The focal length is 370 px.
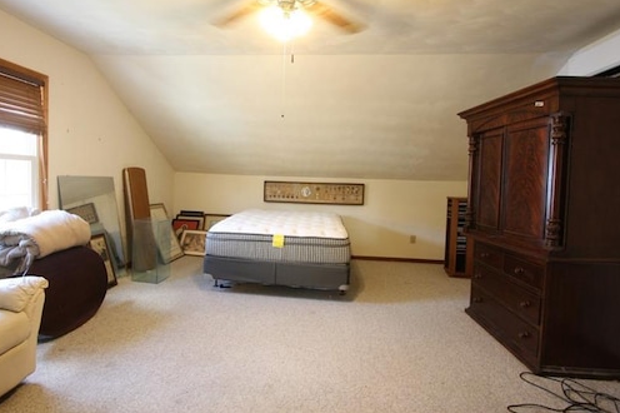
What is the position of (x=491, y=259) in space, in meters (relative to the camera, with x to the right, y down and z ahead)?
(1.44, 0.43, 3.08)

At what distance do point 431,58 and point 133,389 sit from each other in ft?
11.7

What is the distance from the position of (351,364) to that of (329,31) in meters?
2.49

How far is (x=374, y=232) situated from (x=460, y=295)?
5.77ft

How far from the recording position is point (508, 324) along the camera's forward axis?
2.81m

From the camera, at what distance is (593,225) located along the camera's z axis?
2.41 m

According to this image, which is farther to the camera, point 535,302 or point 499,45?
point 499,45

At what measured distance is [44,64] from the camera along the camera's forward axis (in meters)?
3.15

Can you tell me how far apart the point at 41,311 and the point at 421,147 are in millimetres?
4276

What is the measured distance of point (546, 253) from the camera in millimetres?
2404

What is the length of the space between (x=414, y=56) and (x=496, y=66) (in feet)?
2.59

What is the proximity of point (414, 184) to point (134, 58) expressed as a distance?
3.92m

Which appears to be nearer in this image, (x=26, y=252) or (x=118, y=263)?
(x=26, y=252)

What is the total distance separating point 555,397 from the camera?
2.21 metres

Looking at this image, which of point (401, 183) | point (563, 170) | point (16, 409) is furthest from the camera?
point (401, 183)

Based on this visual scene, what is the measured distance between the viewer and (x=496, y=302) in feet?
9.79

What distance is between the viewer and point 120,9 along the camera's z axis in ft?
8.55

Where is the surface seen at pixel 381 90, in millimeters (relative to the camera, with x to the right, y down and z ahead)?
(747, -1220, 4013)

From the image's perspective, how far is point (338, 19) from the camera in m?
2.76

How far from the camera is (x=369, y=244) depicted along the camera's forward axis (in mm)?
5558

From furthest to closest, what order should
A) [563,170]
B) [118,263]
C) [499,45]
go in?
1. [118,263]
2. [499,45]
3. [563,170]

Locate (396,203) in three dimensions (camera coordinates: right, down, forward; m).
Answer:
(1.25, -0.04, 5.51)

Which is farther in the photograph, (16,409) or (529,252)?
(529,252)
